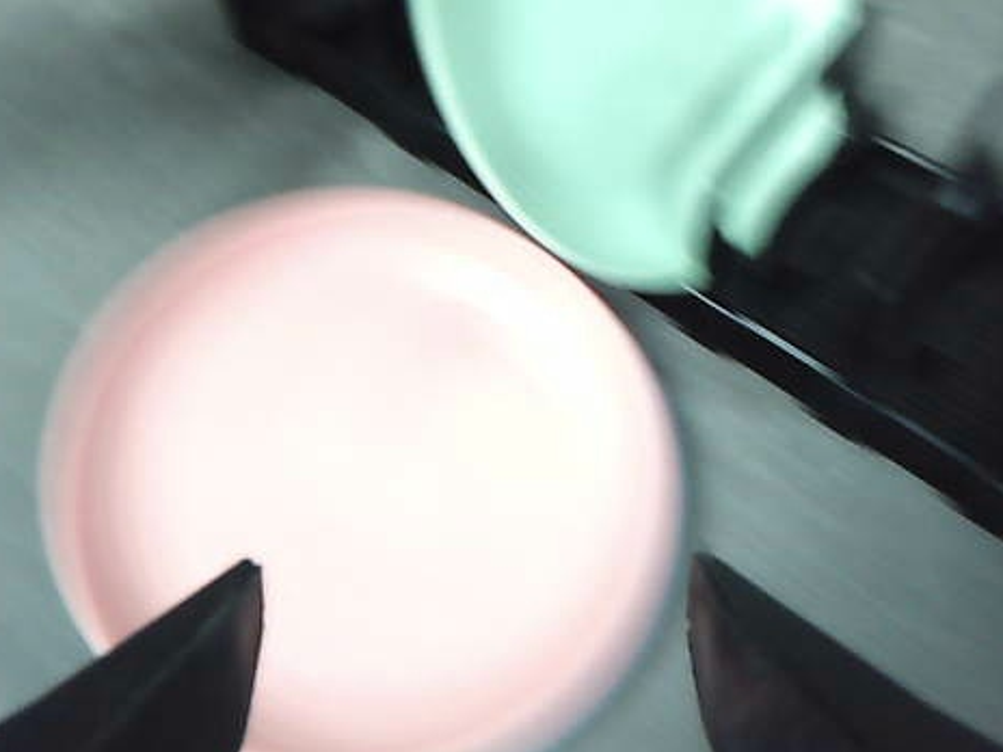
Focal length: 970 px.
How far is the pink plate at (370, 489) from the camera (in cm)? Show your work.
Physical size ≈ 24.3 cm
Opposite edges: (122, 287), (610, 690)
Size in the image = √((610 - 122)² + (690 - 287)²) = 633 px
Depth = focal length × physical size / size in the image = 970 × 24.3 / 633 = 37.2 cm
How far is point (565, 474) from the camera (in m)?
0.34
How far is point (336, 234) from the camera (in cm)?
37.5
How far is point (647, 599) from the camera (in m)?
0.32
